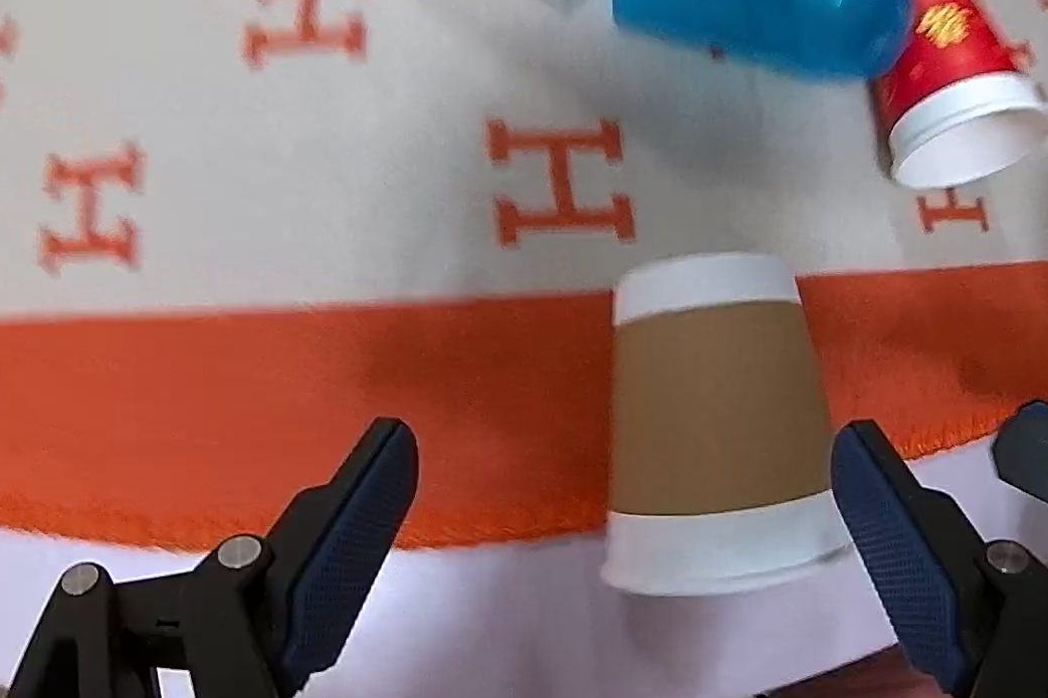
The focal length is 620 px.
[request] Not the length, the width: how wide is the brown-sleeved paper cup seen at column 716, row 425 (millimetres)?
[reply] Roughly 58 mm
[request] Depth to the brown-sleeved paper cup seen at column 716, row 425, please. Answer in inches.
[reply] Roughly 5.6 in
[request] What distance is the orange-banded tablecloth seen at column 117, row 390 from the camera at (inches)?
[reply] Roughly 6.0 in
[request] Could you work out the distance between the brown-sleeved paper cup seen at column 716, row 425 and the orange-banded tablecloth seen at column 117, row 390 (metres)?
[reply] Roughly 0.189 m
